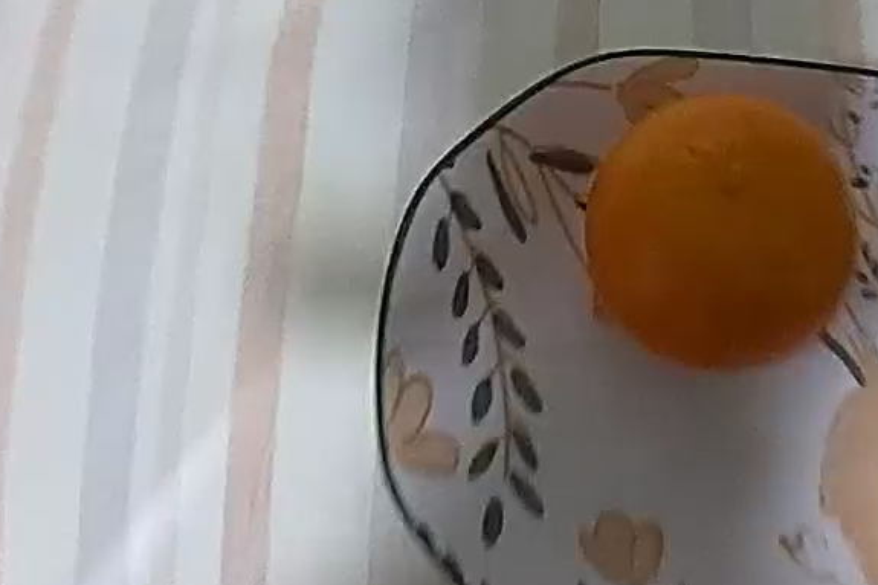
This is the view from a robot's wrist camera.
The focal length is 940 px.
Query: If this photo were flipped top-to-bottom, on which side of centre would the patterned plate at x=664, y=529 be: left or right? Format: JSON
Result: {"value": "right"}
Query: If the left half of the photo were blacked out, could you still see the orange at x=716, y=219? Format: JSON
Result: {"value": "yes"}
